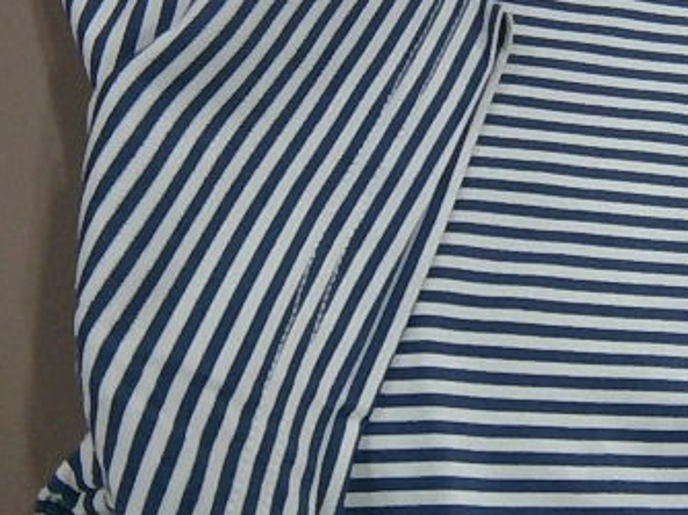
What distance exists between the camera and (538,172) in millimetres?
247

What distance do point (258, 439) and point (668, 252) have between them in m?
0.118

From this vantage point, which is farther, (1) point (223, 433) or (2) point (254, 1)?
(2) point (254, 1)

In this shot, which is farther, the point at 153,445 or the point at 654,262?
the point at 654,262

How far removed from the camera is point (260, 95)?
0.235 m

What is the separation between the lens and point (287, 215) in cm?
22.9

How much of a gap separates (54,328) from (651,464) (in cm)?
14.4

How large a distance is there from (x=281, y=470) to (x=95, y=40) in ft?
0.356

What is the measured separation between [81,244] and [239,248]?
3.4cm

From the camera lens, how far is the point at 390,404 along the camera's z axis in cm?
22.5

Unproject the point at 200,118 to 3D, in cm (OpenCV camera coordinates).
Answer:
(-3.3, -3.3, 22.8)

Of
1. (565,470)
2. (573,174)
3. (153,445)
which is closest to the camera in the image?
(153,445)

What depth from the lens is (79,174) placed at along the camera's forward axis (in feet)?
0.760

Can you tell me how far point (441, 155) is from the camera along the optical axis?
241 millimetres

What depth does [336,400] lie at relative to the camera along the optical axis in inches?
8.69

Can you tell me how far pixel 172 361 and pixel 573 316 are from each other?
0.099m

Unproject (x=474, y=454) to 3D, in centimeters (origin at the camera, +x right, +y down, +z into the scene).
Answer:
(3.1, 4.6, 22.5)

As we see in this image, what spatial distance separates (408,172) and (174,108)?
58 mm

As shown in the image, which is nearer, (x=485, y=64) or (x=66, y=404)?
(x=66, y=404)

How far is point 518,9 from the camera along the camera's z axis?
0.853 feet

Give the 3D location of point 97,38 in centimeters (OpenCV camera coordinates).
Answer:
(-5.7, -5.1, 23.1)

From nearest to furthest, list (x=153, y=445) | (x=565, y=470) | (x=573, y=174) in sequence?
(x=153, y=445), (x=565, y=470), (x=573, y=174)

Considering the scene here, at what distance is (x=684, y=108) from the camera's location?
26.1 centimetres
